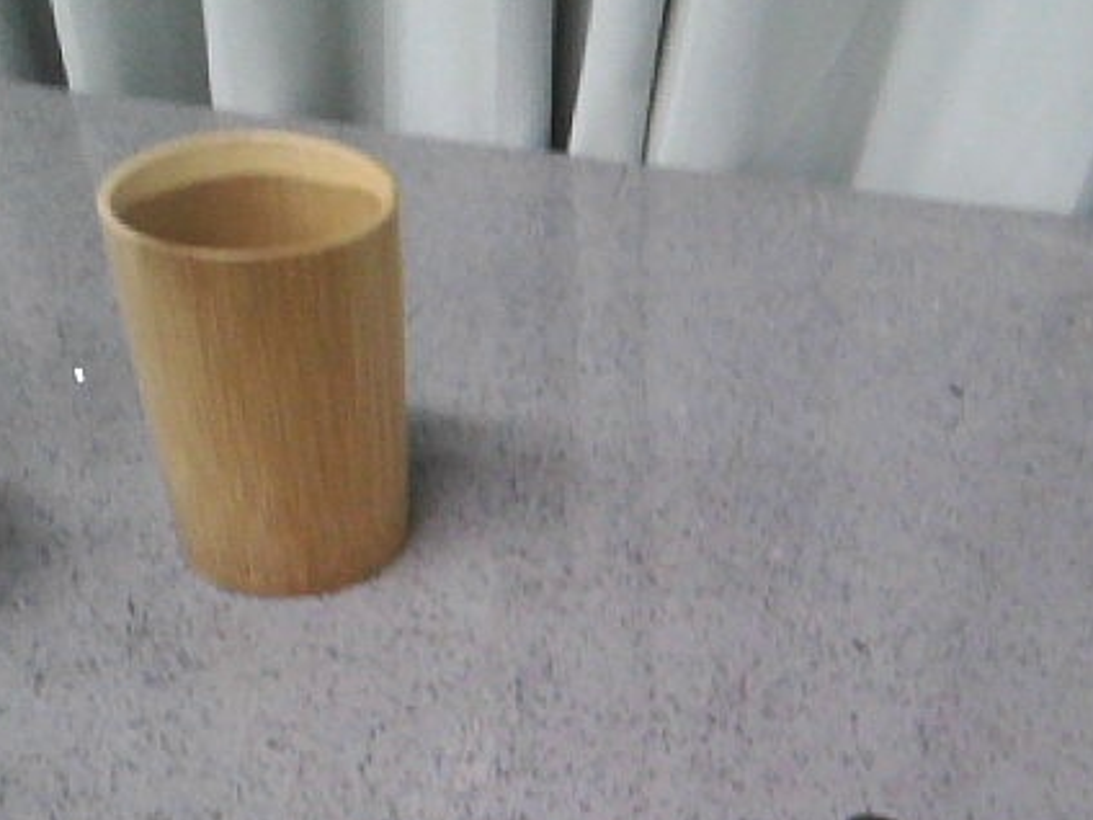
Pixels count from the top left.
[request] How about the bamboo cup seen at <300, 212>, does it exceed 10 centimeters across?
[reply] nope
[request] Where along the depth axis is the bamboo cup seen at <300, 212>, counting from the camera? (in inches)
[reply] 15.7 inches
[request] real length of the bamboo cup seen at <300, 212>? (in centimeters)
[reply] 14.3 centimeters
